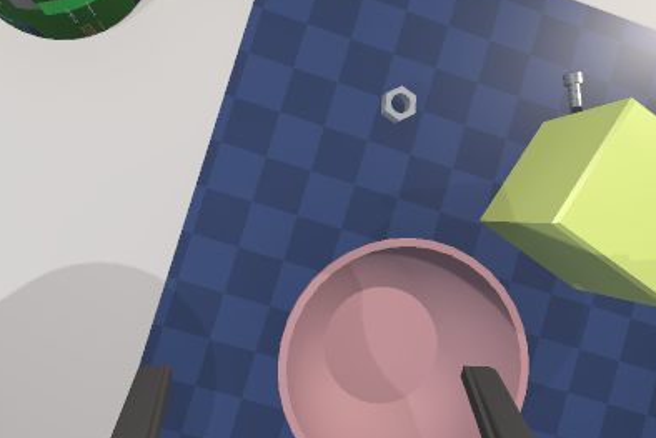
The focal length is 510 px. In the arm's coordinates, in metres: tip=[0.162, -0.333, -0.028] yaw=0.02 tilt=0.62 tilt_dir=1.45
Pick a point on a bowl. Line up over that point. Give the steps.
Bowl: pixel (397, 365)
Going straight down, the gripper lands at: (293, 327)
Offset right in the image ≈ 0.048 m
Offset up in the image ≈ -0.023 m
Image right, in the arm's axes = (cos(yaw), sin(yaw)) = (cos(0.02), sin(0.02)) = (1.000, 0.020)
Image up, in the arm's axes = (-sin(yaw), cos(yaw)) = (-0.020, 1.000)
Move = offset right · image right + offset up · image up = 0.048 · (1.000, 0.020) + (-0.023) · (-0.020, 1.000) = (0.048, -0.022) m
New position = tip + move = (0.162, -0.333) + (0.048, -0.022) = (0.210, -0.355) m
Length of the move = √(0.048² + (-0.022)²) = 0.053 m
Lined up before the move (within 0.02 m)? 0.053 ≥ 0.02, so no
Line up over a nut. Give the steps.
Nut: pixel (405, 99)
Going straight down, the gripper lands at: (293, 327)
Offset right in the image ≈ 0.051 m
Offset up in the image ≈ 0.090 m
Image right, in the arm's axes = (cos(yaw), sin(yaw)) = (cos(0.02), sin(0.02)) = (1.000, 0.020)
Image up, in the arm's axes = (-sin(yaw), cos(yaw)) = (-0.020, 1.000)
Move = offset right · image right + offset up · image up = 0.051 · (1.000, 0.020) + 0.090 · (-0.020, 1.000) = (0.049, 0.091) m
New position = tip + move = (0.162, -0.333) + (0.049, 0.091) = (0.211, -0.242) m
Length of the move = √(0.049² + 0.091²) = 0.103 m
Lined up before the move (within 0.02 m)? 0.103 ≥ 0.02, so no
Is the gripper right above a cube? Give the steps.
Cube: pixel (615, 204)
Going straight down, the gripper lands at: (293, 327)
Offset right in the image ≈ 0.107 m
Offset up in the image ≈ 0.045 m
Image right, in the arm's axes = (cos(yaw), sin(yaw)) = (cos(0.02), sin(0.02)) = (1.000, 0.020)
Image up, in the arm's axes = (-sin(yaw), cos(yaw)) = (-0.020, 1.000)
Move = offset right · image right + offset up · image up = 0.107 · (1.000, 0.020) + 0.045 · (-0.020, 1.000) = (0.106, 0.047) m
New position = tip + move = (0.162, -0.333) + (0.106, 0.047) = (0.268, -0.286) m
Length of the move = √(0.106² + 0.047²) = 0.116 m
Lined up (within 0.02 m)? 0.116 ≥ 0.02, so no
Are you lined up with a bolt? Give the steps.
Bolt: pixel (573, 90)
Going straight down, the gripper lands at: (293, 327)
Offset right in the image ≈ 0.126 m
Offset up in the image ≈ 0.096 m
Image right, in the arm's axes = (cos(yaw), sin(yaw)) = (cos(0.02), sin(0.02)) = (1.000, 0.020)
Image up, in the arm's axes = (-sin(yaw), cos(yaw)) = (-0.020, 1.000)
Move = offset right · image right + offset up · image up = 0.126 · (1.000, 0.020) + 0.096 · (-0.020, 1.000) = (0.124, 0.099) m
New position = tip + move = (0.162, -0.333) + (0.124, 0.099) = (0.286, -0.234) m
Length of the move = √(0.124² + 0.099²) = 0.159 m
Lined up (within 0.02 m)? 0.159 ≥ 0.02, so no
